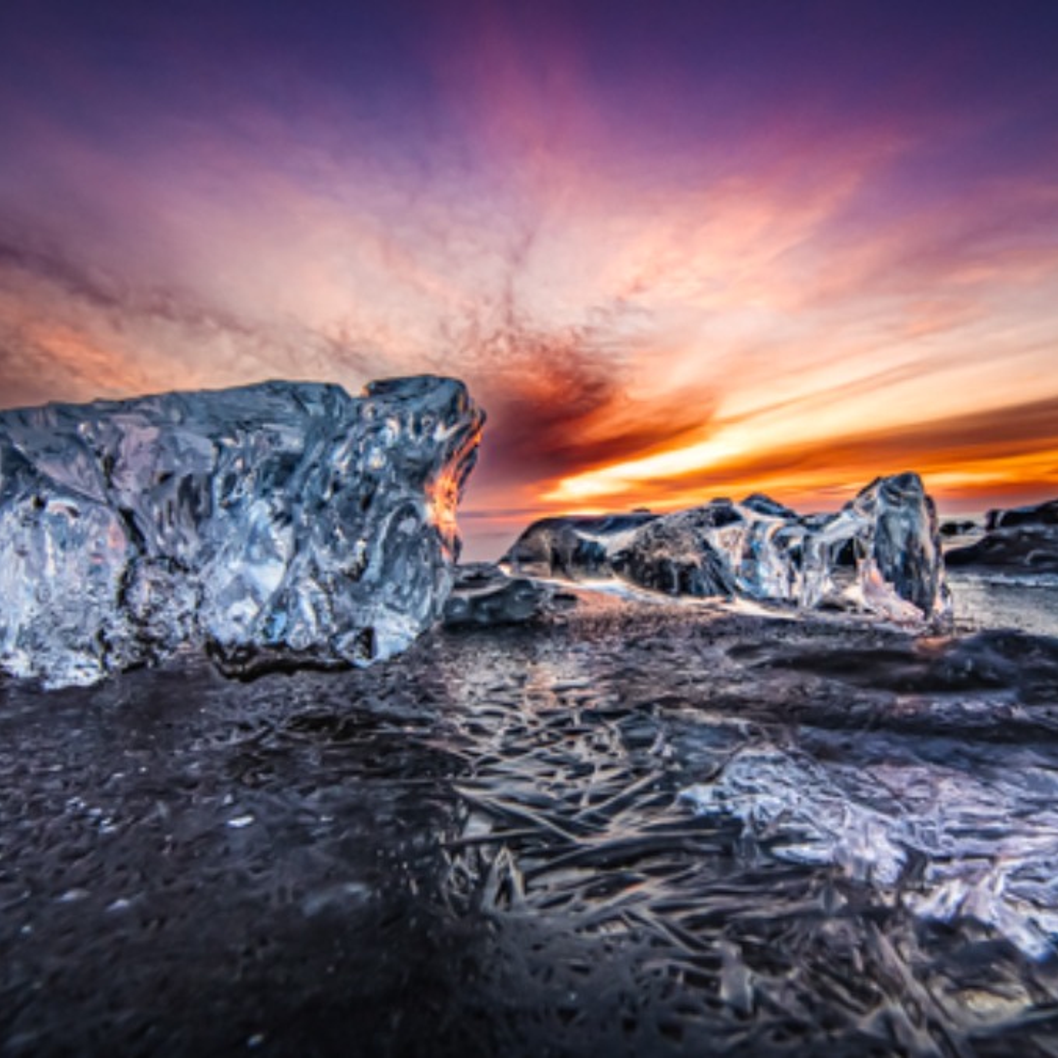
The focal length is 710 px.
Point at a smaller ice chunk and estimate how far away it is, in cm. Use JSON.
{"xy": [760, 552], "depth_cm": 138.9}
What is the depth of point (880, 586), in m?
1.293
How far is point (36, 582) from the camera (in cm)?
86.6
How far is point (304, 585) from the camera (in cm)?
89.6
